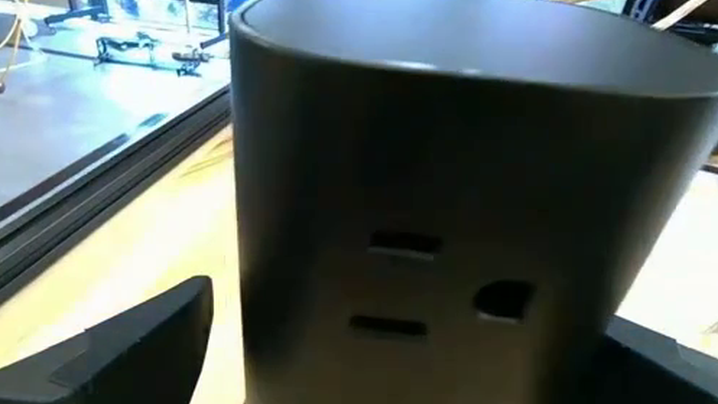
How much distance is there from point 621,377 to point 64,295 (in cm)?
23.1

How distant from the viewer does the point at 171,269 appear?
0.242 m

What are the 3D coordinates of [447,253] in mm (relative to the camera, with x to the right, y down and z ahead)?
(12, 7, 63)

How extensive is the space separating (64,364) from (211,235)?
217 millimetres

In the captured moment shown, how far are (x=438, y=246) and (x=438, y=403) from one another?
0.033m

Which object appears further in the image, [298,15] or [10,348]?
[10,348]

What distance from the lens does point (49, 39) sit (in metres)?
3.257

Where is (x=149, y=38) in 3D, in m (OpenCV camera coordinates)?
(-1.449, -1.134, 3.162)

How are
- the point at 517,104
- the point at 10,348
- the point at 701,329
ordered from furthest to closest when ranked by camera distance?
the point at 701,329 > the point at 10,348 > the point at 517,104

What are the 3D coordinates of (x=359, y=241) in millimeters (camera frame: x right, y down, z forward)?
(0, 5, 64)

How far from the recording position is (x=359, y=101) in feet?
0.174

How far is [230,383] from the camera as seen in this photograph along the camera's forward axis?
18.7cm

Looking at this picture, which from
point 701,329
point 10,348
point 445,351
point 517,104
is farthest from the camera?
point 701,329

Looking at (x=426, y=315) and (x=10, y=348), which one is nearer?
(x=426, y=315)

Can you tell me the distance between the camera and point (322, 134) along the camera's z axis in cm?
5.6

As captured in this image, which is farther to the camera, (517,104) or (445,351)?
(445,351)

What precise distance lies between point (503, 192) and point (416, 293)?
0.063ft

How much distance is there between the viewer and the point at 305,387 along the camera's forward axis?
82 millimetres

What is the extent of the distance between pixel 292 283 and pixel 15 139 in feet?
8.314

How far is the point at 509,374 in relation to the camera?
0.072 meters

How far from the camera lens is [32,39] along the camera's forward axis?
3214mm

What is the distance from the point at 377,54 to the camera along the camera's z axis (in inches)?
2.13
